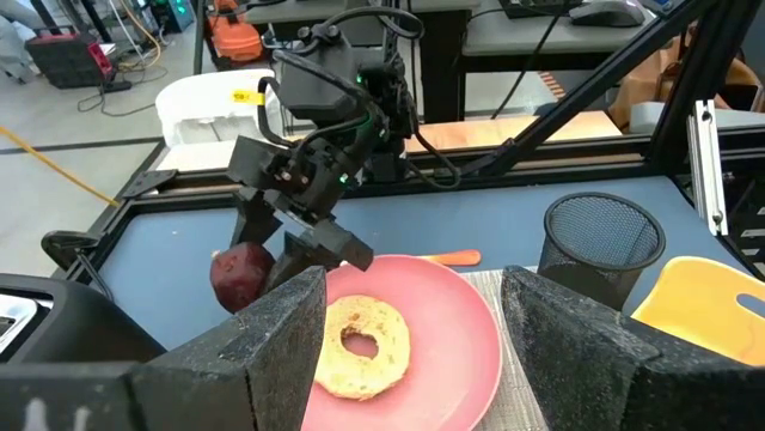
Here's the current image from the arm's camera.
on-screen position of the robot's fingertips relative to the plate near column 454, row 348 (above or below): above
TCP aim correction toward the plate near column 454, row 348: 0.05 m to the right, 0.17 m down
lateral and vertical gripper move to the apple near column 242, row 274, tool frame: 0.13 m to the left, 0.10 m down
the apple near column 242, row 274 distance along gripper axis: 0.20 m
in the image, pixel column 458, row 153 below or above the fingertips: above
